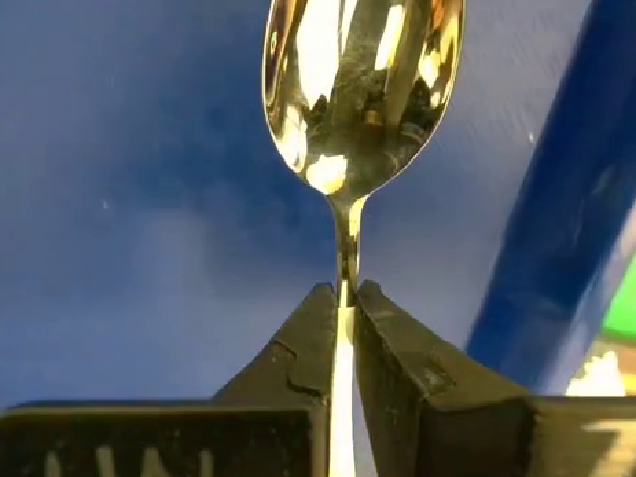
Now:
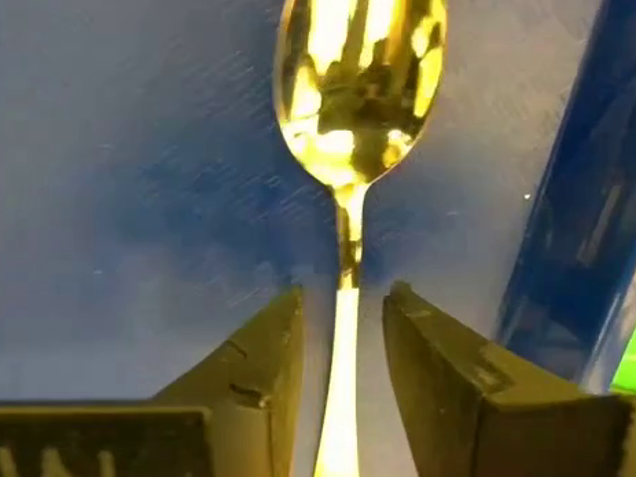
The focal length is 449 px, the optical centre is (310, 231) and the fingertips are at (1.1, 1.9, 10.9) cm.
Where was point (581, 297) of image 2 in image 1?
[561, 281]
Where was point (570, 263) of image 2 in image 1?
[551, 251]
